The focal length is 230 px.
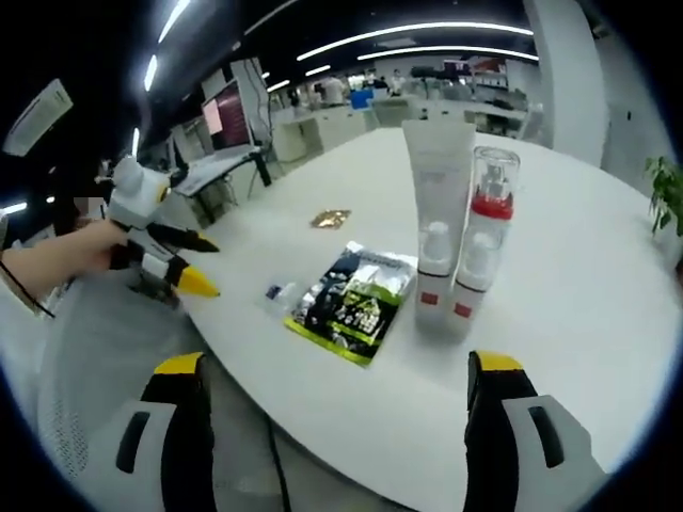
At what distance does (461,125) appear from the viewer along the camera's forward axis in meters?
0.13

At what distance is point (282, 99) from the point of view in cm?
398.7

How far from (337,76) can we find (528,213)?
17.232 ft

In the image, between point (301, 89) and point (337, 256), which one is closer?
point (337, 256)

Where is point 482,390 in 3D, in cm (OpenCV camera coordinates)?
(5.7, 5.3, 6.4)

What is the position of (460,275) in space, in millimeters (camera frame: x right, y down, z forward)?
(92, 14, 152)

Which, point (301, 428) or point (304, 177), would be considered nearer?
point (301, 428)

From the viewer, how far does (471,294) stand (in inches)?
5.95

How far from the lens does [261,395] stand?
0.20 meters

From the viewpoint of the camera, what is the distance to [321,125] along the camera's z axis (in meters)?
2.63

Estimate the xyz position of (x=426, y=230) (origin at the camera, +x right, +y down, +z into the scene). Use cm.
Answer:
(6.5, -1.9, 15.7)

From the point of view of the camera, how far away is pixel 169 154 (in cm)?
105.3

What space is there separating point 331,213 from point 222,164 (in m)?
0.43

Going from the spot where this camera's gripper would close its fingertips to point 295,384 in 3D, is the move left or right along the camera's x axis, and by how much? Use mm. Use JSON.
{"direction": "left", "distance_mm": 56}

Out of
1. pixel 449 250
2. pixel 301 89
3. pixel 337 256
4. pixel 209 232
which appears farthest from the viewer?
pixel 301 89

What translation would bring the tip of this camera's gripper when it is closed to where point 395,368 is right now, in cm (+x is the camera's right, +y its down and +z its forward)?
(4.4, 5.3, 6.8)

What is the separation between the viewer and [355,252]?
33.6cm

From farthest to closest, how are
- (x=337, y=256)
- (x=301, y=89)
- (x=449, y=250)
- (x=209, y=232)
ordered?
(x=301, y=89)
(x=209, y=232)
(x=337, y=256)
(x=449, y=250)

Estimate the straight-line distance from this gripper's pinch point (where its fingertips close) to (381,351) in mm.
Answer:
101

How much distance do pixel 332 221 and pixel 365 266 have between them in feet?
0.50

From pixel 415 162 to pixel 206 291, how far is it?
25.0cm

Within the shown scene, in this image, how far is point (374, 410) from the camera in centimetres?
16.9

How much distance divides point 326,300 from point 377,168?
45.9 centimetres

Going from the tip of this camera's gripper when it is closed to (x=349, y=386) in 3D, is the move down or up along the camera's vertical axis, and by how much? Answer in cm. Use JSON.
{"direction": "down", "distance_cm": 7.0}

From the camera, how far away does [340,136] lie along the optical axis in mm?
2561

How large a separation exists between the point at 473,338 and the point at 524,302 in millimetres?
90

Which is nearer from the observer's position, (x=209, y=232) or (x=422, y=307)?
(x=422, y=307)
